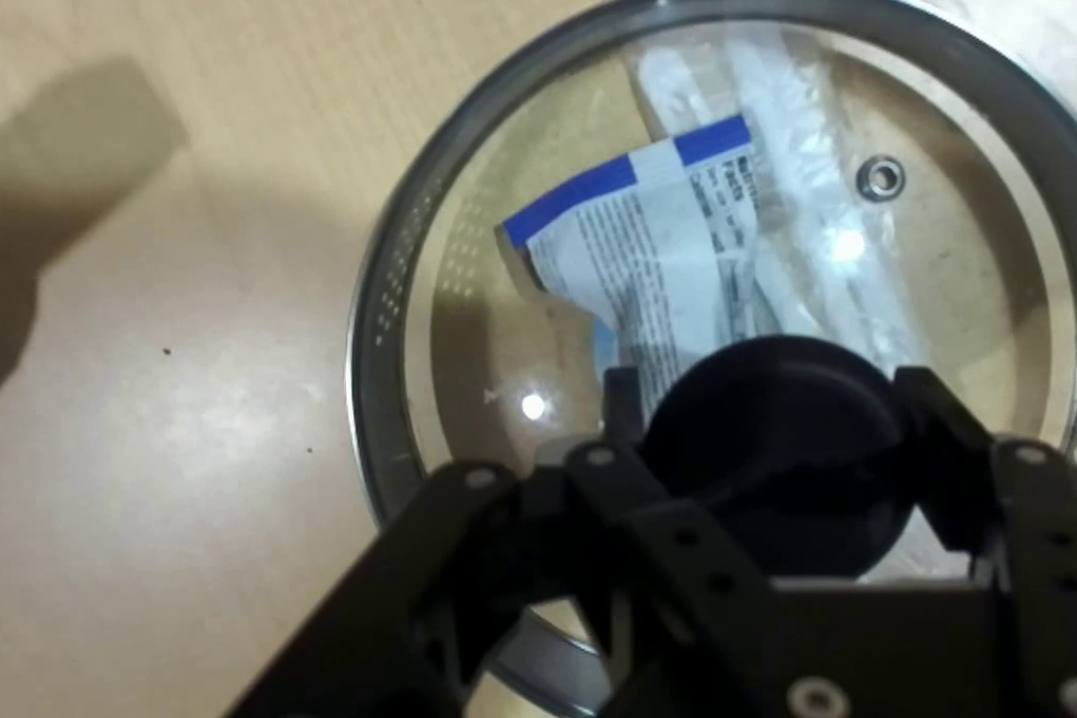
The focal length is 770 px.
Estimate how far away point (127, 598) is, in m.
0.26
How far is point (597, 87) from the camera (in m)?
0.22
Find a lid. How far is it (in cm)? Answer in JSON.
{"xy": [547, 353], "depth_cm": 24.5}
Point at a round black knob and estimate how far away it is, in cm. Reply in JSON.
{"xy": [785, 458], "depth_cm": 14.6}
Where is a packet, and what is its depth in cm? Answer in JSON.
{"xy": [679, 243], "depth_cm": 21.3}
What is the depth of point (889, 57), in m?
0.21
